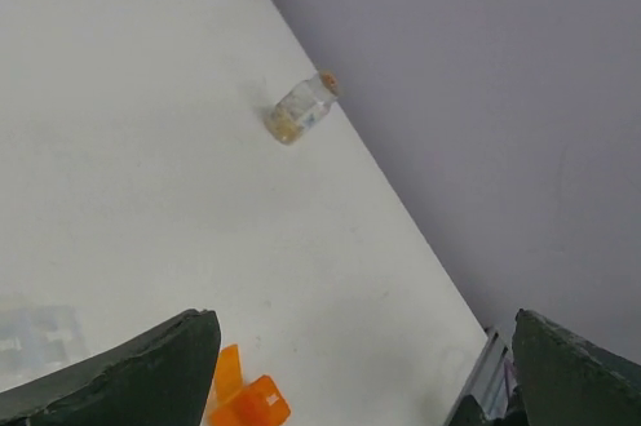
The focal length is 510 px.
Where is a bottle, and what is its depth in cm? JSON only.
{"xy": [312, 98], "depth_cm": 60.3}
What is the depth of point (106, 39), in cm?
49.0
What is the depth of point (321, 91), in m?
0.597
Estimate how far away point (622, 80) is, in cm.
69.4
